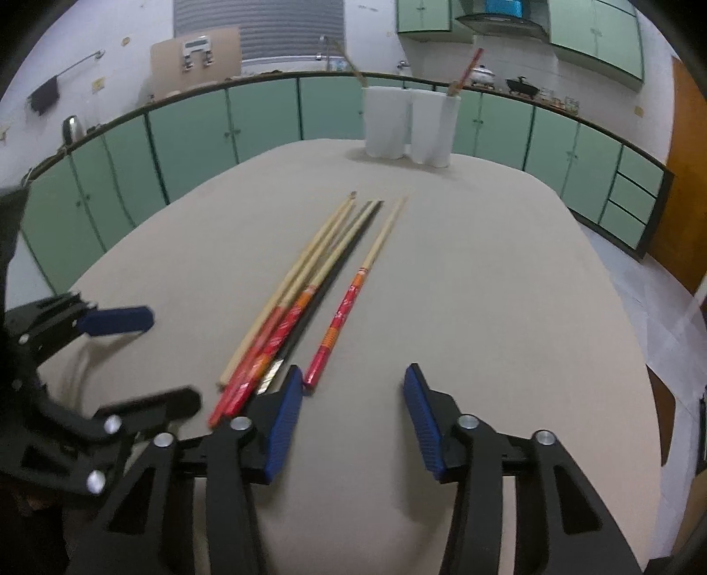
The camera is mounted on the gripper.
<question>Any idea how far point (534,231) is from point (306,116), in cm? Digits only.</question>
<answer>160.6</answer>
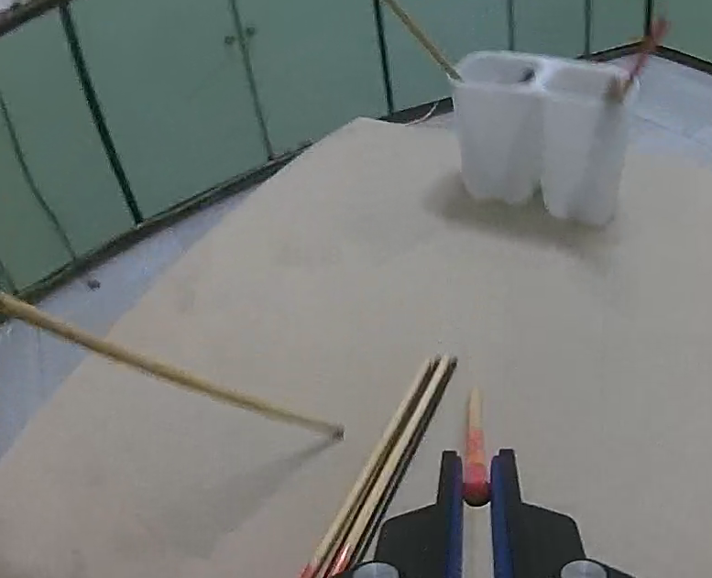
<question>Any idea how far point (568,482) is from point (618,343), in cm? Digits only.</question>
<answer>11.6</answer>
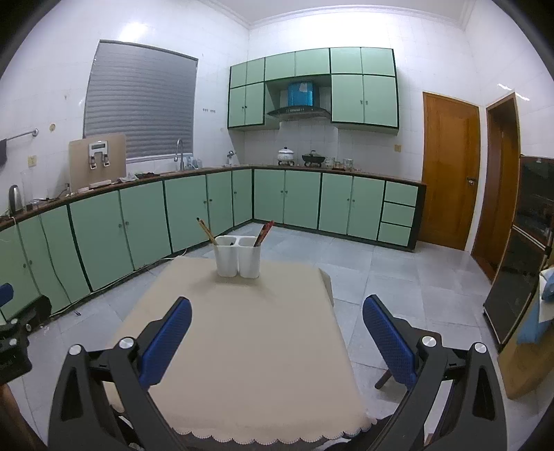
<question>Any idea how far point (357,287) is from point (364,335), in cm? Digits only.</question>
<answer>51.5</answer>
